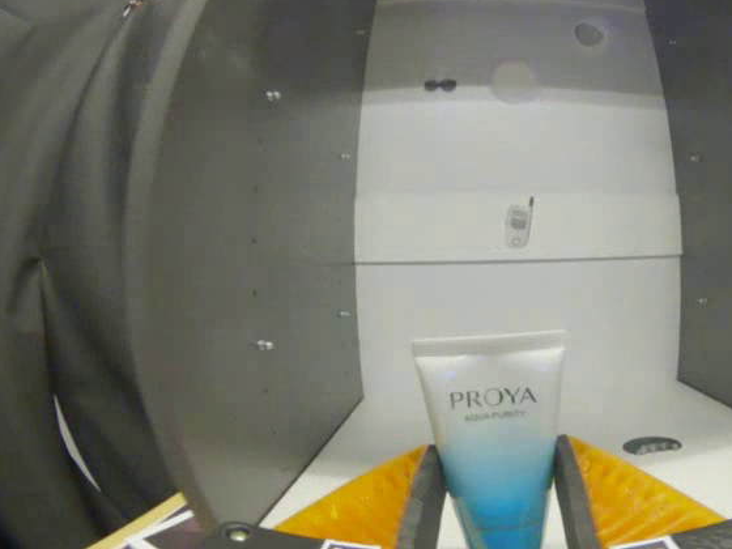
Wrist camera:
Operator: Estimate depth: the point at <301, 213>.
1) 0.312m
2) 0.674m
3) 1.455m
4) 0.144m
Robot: 1
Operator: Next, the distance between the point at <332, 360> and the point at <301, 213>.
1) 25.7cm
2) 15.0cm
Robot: 2
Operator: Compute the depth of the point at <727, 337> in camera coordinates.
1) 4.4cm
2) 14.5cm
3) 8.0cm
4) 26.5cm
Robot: 4
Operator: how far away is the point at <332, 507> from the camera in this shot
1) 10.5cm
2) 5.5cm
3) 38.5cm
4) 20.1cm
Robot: 1
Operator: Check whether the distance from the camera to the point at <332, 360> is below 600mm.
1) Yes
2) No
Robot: 1
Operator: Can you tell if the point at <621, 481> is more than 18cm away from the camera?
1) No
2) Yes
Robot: 1
